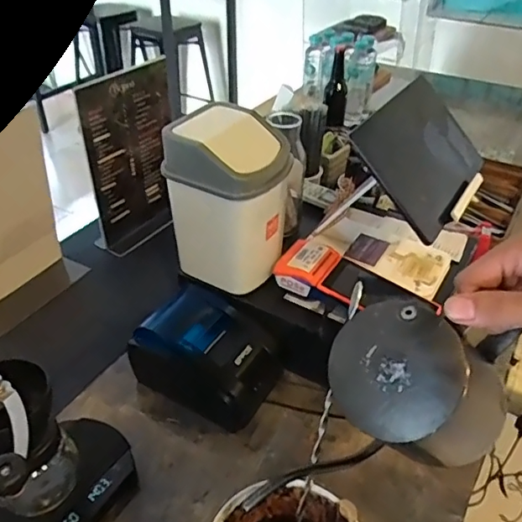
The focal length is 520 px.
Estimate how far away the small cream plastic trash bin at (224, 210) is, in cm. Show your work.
Endpoints: (231, 103), (231, 294)
Actual size: about 26.1 cm
Size in the image = 294 - 103 = 191 px
Depth = focal length * actual size / size in the image = 520 * 26.1 / 191 = 71.1 cm
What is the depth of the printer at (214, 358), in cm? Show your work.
Endpoints: (145, 319), (265, 399)
Actual size: about 20.0 cm
Size in the image = sqrt((265 - 145)^2 + (399 - 319)^2) = 144 px
Depth = focal length * actual size / size in the image = 520 * 20.0 / 144 = 72.2 cm
